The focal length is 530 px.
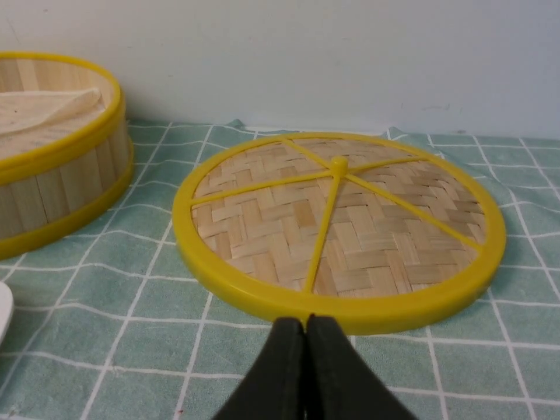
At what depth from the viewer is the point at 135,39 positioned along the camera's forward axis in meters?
0.519

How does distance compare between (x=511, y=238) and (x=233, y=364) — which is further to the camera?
(x=511, y=238)

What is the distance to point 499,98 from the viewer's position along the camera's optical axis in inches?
19.95

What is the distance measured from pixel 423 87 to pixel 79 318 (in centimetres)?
37.1

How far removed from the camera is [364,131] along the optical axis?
1.784 ft

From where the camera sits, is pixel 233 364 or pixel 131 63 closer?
pixel 233 364

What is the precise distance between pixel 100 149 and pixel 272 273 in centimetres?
17.1

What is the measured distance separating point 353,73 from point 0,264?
1.125 ft

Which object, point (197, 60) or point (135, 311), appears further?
point (197, 60)

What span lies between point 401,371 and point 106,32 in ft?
1.386

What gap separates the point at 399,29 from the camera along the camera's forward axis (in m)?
0.481

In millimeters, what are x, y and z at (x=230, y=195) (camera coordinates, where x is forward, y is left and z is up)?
(386, 36, 10)

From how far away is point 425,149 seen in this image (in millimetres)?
497

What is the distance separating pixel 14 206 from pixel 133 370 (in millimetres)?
151

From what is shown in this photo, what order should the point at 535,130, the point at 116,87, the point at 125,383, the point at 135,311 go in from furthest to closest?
the point at 535,130, the point at 116,87, the point at 135,311, the point at 125,383

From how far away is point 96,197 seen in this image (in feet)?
1.306

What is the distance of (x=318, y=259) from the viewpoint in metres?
0.320

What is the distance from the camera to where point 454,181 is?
0.397 m

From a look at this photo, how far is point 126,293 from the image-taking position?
32.6 centimetres

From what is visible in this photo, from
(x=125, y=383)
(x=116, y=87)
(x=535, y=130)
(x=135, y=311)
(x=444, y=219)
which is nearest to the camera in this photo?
(x=125, y=383)

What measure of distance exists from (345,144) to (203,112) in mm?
176

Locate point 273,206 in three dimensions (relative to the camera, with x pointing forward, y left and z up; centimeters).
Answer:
(37.0, 0.5, 0.3)

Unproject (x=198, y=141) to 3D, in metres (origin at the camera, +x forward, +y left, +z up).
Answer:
(0.508, 0.078, 0.065)
